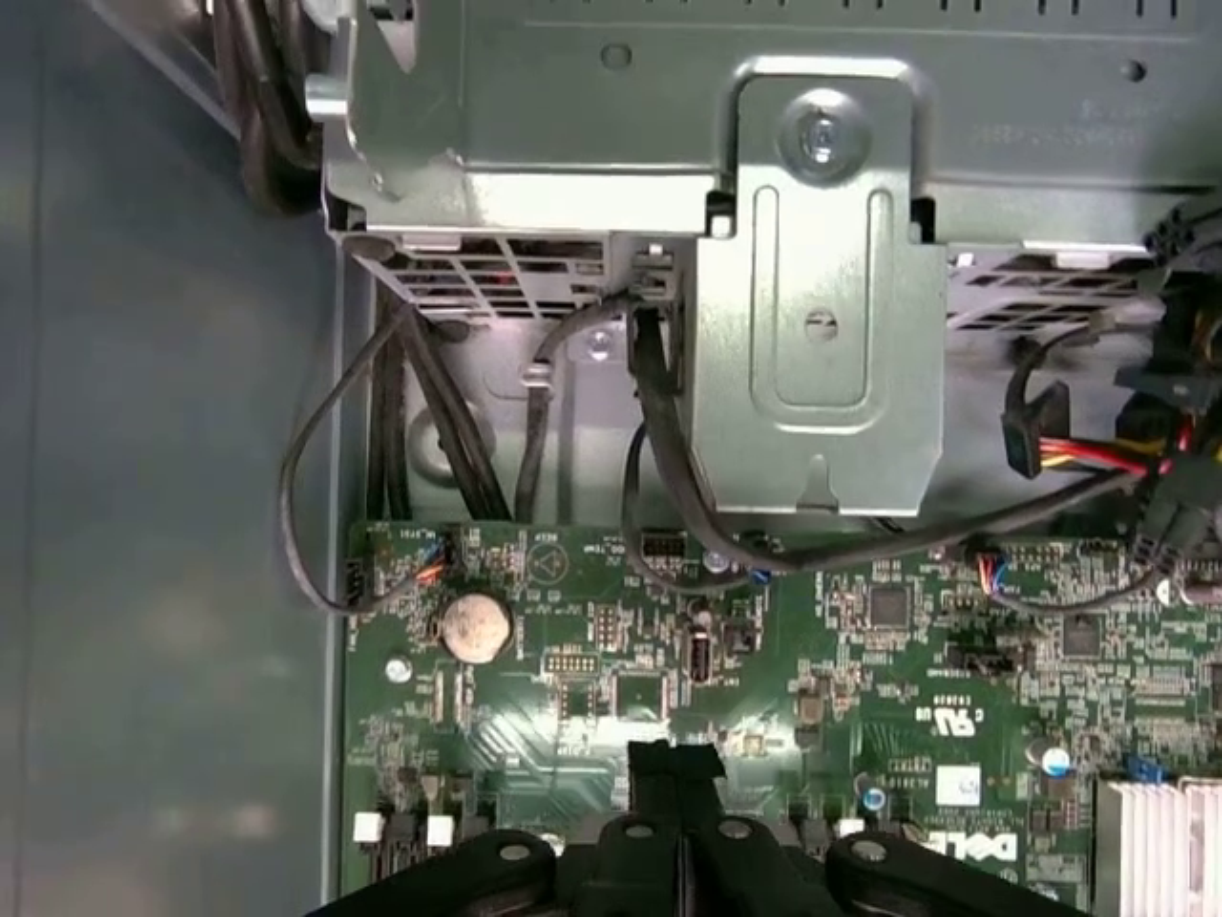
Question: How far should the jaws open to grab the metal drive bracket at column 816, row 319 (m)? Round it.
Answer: 0.05

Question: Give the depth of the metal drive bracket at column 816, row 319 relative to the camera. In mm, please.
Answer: 144

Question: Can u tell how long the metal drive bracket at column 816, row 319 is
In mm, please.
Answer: 86

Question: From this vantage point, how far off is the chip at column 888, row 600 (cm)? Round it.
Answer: 22

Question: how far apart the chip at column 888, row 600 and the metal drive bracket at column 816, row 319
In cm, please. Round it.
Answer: 11

